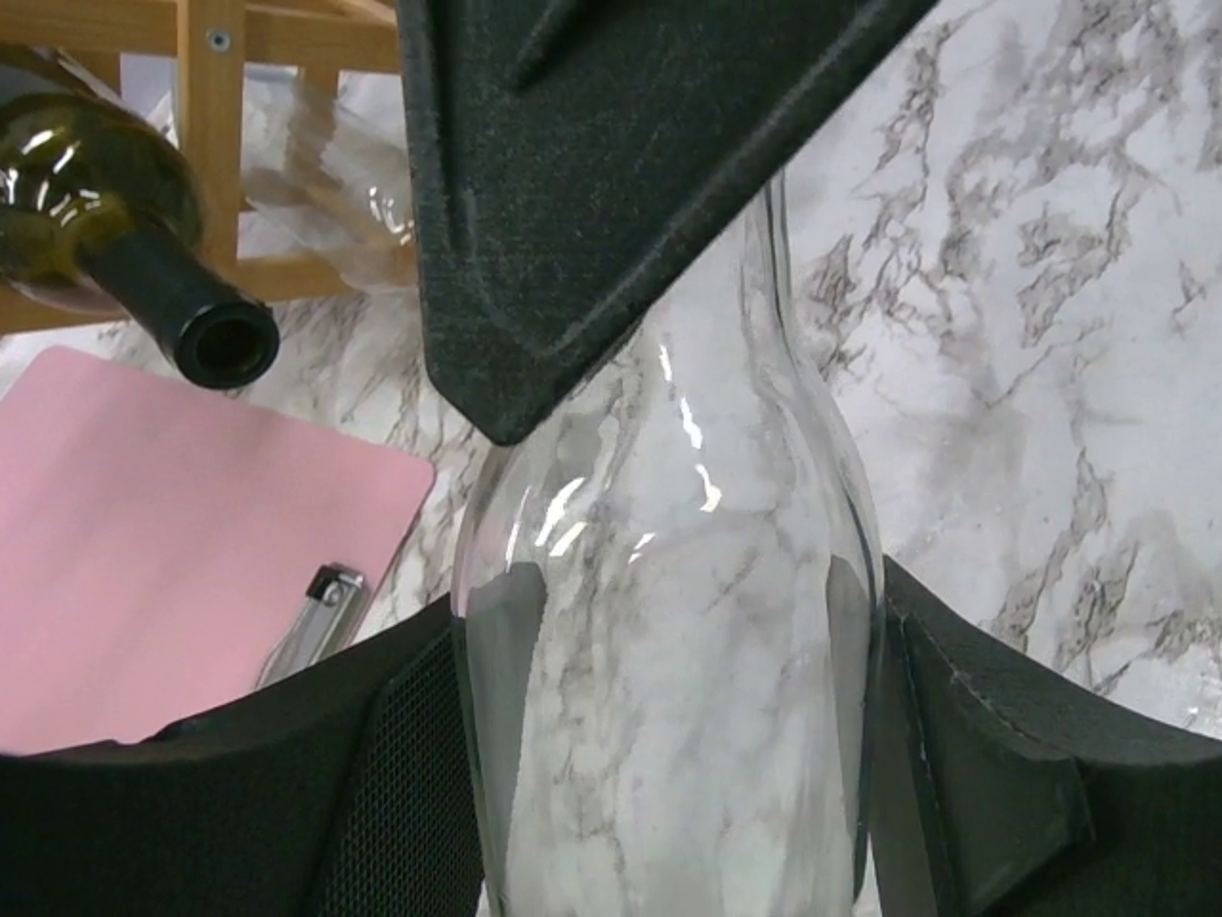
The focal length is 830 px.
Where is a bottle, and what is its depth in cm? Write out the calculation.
Location: (54, 182)
Edge pixels: (29, 292), (142, 122)
Apparent size = √((142 - 29)² + (292 - 122)²) = 204 px
Real size ≈ 6.8 cm
Distance from the camera = focal length × real size / apparent size = 830 × 6.8 / 204 = 27.7 cm
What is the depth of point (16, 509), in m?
0.445
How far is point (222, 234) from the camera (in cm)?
33.7
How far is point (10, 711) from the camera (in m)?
0.388
